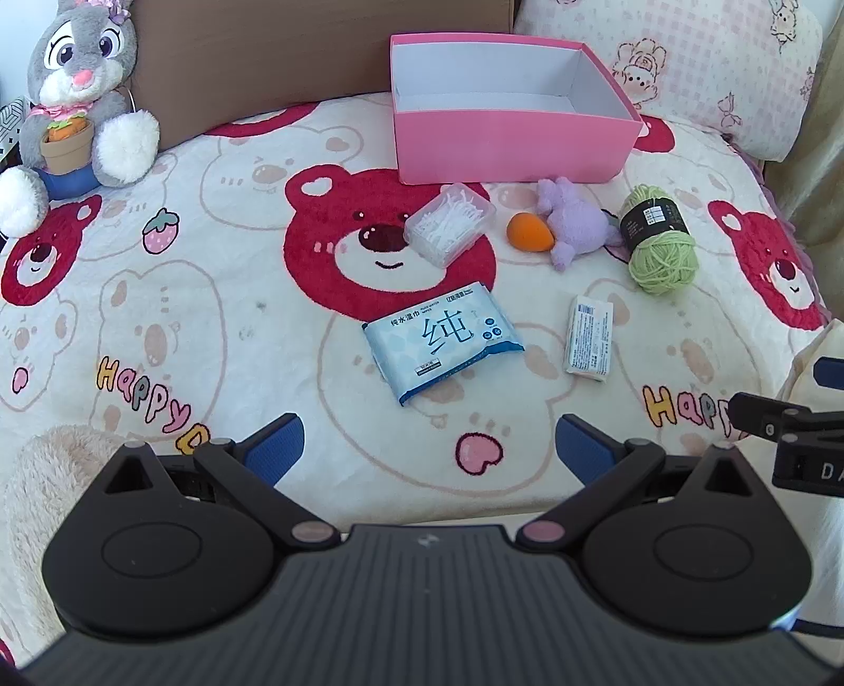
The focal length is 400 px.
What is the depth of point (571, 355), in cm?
33.3
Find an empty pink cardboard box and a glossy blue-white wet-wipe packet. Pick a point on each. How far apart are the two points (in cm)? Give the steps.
Empty pink cardboard box: at (507, 151), depth ≈ 40.1 cm
Glossy blue-white wet-wipe packet: at (442, 341), depth ≈ 33.9 cm
Gap across the image ≈ 22.0 cm
Depth gap = 40.1 - 33.9 = 6.2 cm
Straight-line distance = sqrt(gap across the image^2 + depth gap^2) = sqrt(22.0^2 + 6.2^2) = 22.9 cm
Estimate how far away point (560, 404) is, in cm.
32.9
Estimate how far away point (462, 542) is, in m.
0.058
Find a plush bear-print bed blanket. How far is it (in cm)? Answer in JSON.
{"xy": [211, 317], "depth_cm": 36.7}
